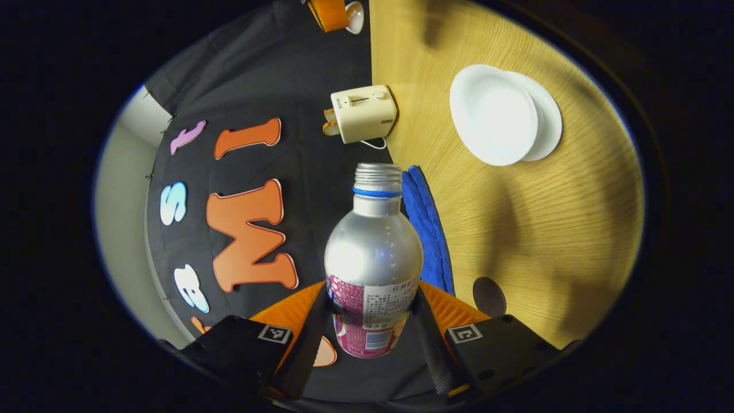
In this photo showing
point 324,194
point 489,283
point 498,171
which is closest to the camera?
point 498,171

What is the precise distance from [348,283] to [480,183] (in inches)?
8.01

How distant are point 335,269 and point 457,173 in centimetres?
23.3

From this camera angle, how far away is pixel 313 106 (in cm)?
53.8

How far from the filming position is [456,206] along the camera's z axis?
264 millimetres

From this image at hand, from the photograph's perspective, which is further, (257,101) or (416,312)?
(257,101)

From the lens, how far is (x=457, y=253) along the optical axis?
28.6 centimetres

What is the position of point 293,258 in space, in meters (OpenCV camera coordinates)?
(-0.173, 0.132, 0.400)

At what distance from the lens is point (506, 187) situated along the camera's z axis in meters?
0.153

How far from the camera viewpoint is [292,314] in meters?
0.087

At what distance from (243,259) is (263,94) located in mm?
666

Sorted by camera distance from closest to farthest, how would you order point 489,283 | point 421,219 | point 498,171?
1. point 498,171
2. point 489,283
3. point 421,219

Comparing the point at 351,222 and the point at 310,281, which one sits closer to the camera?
the point at 351,222

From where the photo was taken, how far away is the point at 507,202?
155 millimetres

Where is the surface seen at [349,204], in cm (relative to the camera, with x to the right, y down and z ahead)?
(-4.3, -1.7, 46.3)

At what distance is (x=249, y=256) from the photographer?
388 mm

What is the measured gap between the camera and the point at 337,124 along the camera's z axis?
39.2 cm

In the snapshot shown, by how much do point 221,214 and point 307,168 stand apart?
0.300 meters

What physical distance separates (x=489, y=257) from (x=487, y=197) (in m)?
0.091

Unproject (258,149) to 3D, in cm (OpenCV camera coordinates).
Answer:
(-34.4, -21.8, 48.3)

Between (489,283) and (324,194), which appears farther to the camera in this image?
(324,194)

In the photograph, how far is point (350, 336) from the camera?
10.6cm

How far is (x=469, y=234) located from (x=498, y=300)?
0.124m
